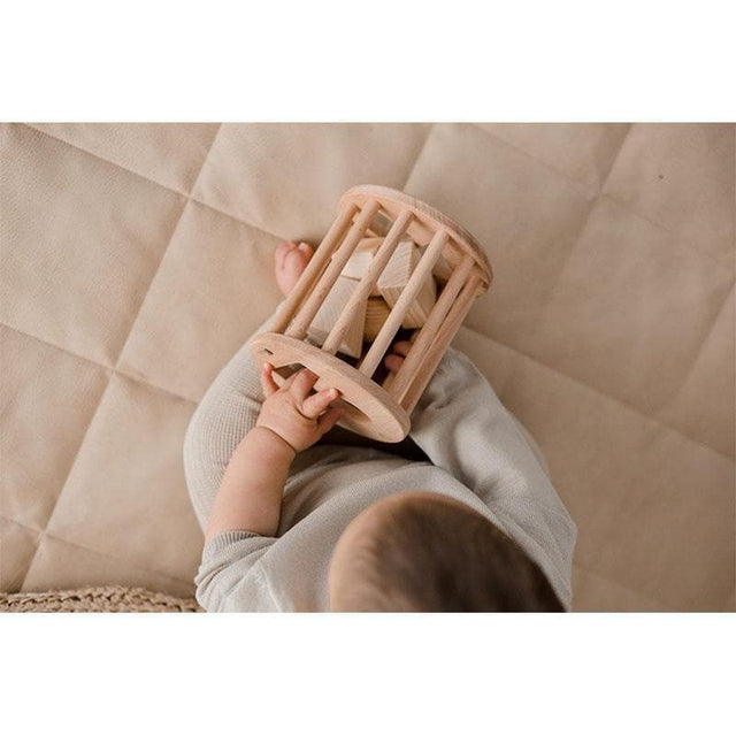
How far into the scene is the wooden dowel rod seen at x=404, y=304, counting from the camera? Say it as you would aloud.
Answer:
Twenty-nine inches.
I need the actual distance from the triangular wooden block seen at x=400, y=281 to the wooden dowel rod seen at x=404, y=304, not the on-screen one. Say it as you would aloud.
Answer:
Two inches.
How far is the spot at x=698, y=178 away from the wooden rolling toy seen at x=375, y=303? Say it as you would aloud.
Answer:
Twelve inches.
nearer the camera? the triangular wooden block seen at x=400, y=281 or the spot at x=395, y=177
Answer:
The triangular wooden block seen at x=400, y=281.
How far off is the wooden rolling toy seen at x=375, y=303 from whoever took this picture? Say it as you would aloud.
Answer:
Thirty-two inches.
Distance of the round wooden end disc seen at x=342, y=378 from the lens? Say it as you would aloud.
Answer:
Twenty-eight inches.
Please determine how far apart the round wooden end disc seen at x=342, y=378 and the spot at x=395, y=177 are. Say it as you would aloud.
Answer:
Ten inches.
